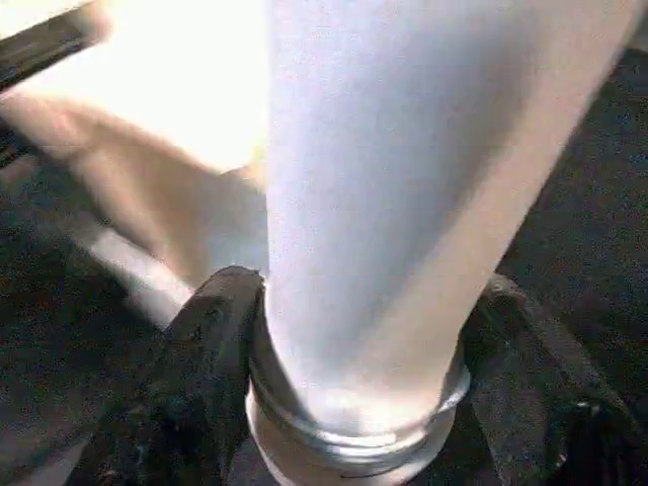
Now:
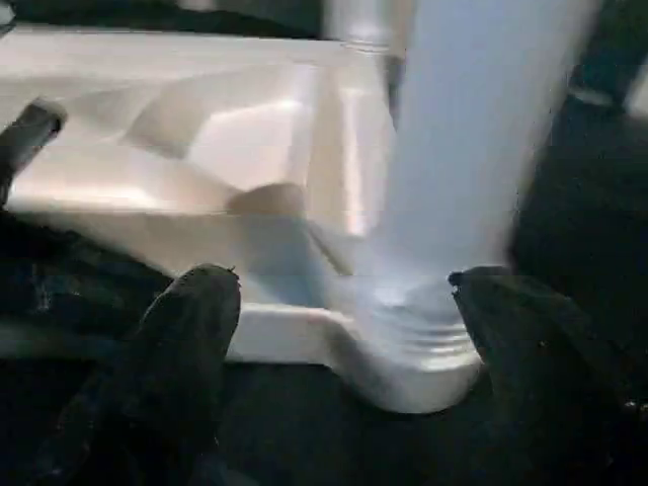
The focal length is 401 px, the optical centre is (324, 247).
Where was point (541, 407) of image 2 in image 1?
on the gripper
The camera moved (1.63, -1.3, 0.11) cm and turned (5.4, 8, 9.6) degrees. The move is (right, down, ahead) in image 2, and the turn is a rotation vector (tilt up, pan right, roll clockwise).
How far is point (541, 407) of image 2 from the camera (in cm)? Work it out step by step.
Same point in image 1: it moves with the camera, so can't triangulate
Depth by eye ~ 7.5 cm
